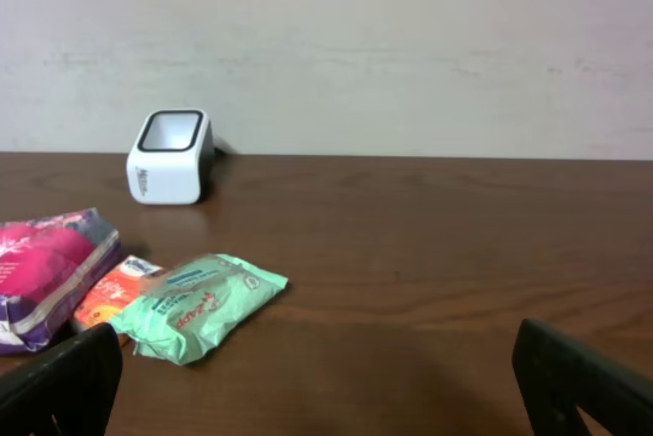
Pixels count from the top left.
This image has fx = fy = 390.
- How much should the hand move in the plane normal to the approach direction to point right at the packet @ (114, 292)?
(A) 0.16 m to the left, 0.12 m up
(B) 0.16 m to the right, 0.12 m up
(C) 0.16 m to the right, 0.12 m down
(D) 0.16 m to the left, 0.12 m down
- D
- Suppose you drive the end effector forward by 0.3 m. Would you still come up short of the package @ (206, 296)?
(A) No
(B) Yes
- A
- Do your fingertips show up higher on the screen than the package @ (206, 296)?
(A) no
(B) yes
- A
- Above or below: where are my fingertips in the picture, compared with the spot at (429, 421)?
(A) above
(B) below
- A
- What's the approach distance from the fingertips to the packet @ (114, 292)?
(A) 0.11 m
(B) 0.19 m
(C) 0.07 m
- B
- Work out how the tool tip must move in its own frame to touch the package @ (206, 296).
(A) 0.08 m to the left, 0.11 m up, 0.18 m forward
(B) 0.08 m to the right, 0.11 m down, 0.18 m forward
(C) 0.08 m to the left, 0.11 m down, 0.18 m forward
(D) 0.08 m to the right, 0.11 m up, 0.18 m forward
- C
